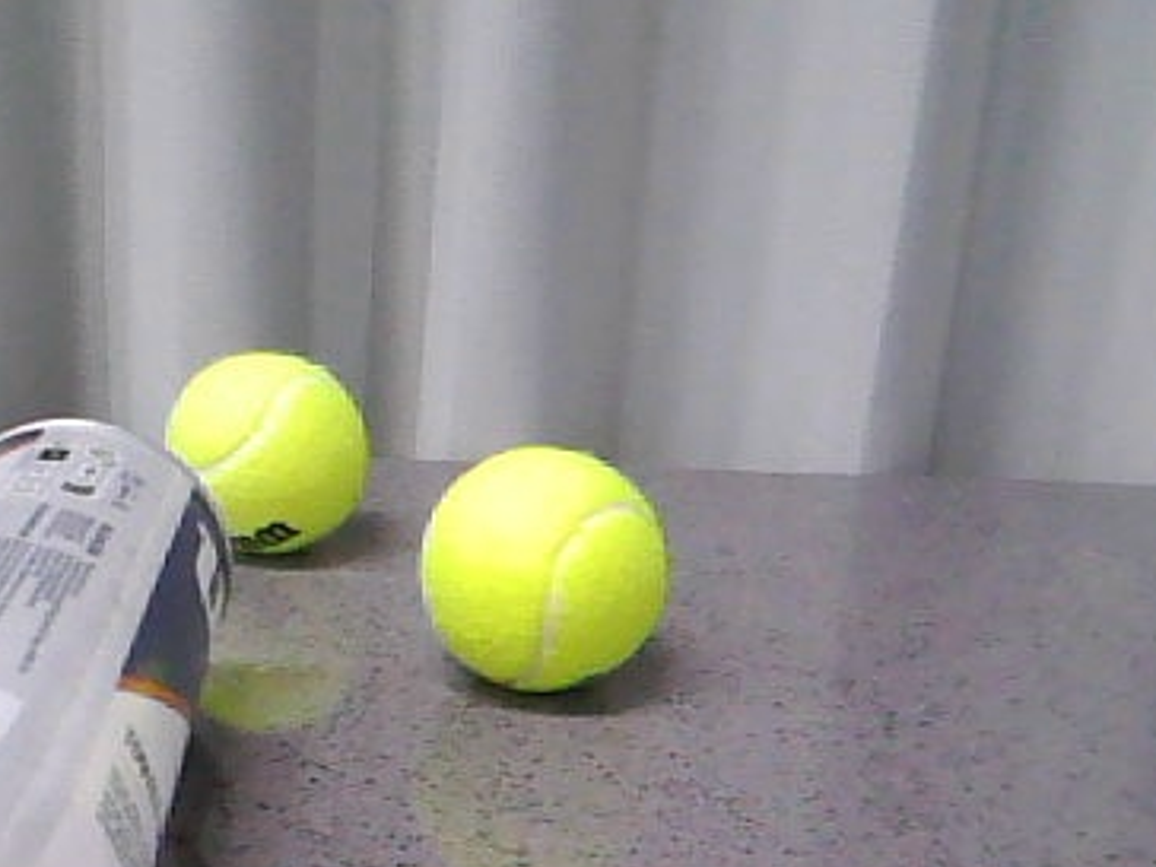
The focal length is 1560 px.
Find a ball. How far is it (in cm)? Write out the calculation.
Position in the image: (544, 551)
Endpoints: (426, 606), (661, 527)
Span in pixels = sqrt((661 - 426)^2 + (606 - 527)^2) = 248 px
Actual span ≈ 6.6 cm
Distance = focal length * actual span / span in pixels = 1560 * 6.6 / 248 = 41.5 cm
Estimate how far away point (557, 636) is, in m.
0.400
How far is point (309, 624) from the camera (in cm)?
47.1
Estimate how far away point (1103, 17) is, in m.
0.614
